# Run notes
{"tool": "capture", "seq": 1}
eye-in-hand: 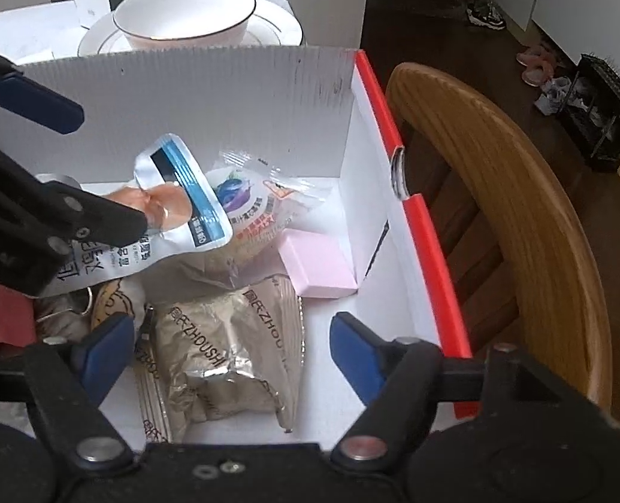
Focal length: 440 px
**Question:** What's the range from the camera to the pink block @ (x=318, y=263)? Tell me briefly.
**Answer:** The camera is 26.6 centimeters from the pink block @ (x=318, y=263).

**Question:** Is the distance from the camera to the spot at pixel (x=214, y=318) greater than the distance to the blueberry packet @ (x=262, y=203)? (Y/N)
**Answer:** N

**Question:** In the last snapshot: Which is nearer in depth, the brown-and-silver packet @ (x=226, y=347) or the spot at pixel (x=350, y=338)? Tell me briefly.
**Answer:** Should be the spot at pixel (x=350, y=338).

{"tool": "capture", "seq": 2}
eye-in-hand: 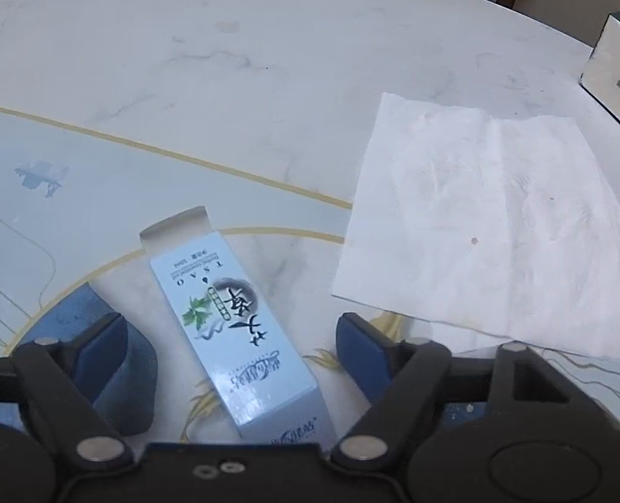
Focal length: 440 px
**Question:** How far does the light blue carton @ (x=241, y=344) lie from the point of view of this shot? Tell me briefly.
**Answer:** Roughly 14.5 centimeters.

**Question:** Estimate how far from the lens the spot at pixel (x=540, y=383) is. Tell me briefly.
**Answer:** Around 8.2 centimeters.

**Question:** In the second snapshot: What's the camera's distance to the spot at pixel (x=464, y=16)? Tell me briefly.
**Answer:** Estimated at 34.1 centimeters.

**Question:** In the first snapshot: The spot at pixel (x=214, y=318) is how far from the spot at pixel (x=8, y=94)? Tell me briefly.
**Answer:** Somewhere around 14.6 centimeters.

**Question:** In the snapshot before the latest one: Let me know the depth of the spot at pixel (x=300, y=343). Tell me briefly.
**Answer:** Its depth is about 23.2 centimeters.

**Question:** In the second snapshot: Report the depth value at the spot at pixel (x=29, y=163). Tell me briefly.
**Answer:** Roughly 21.3 centimeters.

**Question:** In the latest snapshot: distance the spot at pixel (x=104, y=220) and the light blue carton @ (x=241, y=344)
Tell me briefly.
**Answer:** Estimated: 10.5 centimeters.

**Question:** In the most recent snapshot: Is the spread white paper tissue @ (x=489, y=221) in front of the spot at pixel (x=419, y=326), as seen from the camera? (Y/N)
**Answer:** N

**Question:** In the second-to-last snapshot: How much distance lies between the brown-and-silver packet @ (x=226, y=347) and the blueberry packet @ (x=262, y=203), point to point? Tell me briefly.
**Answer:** approx 8.5 centimeters

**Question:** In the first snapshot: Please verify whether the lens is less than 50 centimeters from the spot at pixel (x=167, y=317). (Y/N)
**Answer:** Y

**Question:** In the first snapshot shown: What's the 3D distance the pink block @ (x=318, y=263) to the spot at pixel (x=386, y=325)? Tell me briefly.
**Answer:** About 7.1 centimeters apart.

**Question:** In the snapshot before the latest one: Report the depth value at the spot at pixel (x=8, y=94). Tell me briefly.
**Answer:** Roughly 15.9 centimeters from the viewpoint.

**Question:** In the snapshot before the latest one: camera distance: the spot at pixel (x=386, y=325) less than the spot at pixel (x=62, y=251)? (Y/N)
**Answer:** N

